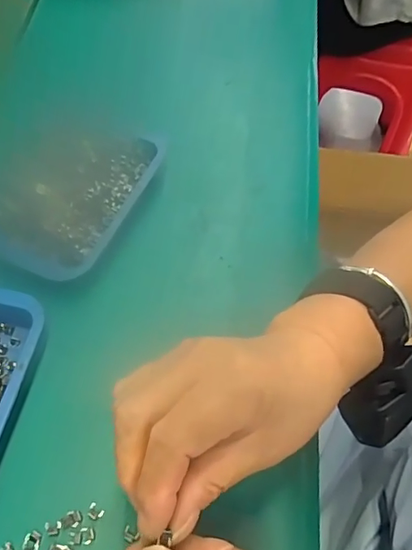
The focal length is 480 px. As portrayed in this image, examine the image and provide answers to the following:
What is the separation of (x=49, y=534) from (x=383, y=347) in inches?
8.53

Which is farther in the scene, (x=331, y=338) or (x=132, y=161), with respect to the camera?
(x=132, y=161)

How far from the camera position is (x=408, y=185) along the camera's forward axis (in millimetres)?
1072

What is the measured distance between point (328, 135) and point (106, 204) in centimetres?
138.4

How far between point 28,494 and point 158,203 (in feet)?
0.790

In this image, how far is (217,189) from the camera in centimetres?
41.4

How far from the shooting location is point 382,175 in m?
1.065

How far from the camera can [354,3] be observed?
0.964 meters

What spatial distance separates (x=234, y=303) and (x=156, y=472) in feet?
0.604

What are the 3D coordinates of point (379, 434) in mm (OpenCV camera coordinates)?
(97, 91, 280)

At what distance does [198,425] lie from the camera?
0.610 feet

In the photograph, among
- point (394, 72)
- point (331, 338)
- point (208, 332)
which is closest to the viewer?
point (331, 338)

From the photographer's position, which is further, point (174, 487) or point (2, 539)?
point (2, 539)

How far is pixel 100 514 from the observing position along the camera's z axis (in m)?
0.271

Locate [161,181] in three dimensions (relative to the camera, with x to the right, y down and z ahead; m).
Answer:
(-0.041, -0.081, 0.427)

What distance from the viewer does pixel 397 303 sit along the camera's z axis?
288 millimetres

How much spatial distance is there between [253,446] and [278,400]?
22 mm

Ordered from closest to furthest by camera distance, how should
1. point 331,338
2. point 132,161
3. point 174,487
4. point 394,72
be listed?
point 174,487, point 331,338, point 132,161, point 394,72

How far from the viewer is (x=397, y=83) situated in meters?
1.124

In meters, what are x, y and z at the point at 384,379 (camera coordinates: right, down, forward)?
(0.098, 0.059, 0.278)

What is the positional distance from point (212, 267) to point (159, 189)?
0.314ft

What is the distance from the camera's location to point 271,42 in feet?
2.207

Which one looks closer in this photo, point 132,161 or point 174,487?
point 174,487
